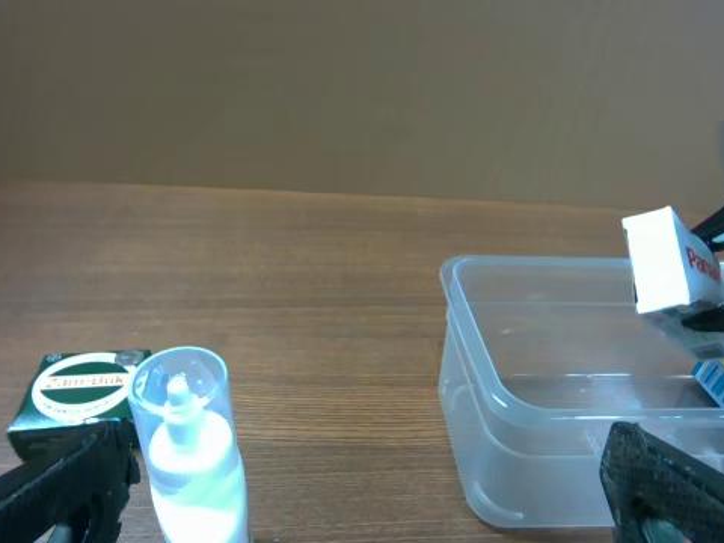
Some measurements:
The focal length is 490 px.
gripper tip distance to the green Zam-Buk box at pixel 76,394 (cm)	25.4
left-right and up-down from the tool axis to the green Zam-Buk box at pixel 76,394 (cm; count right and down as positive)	-17.0, 11.4
